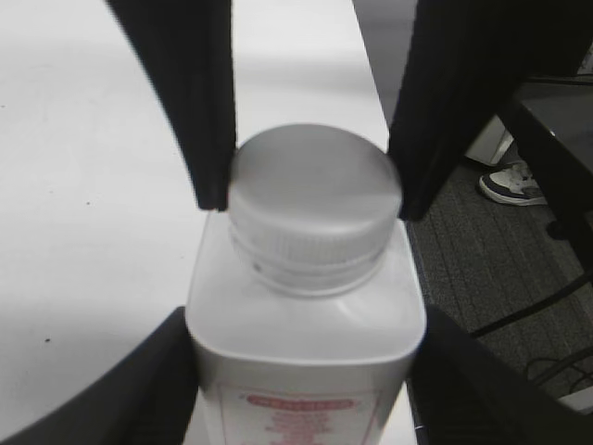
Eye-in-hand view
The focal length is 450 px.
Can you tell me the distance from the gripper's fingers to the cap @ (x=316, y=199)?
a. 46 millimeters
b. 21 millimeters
a

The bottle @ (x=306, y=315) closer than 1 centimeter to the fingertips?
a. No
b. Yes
a

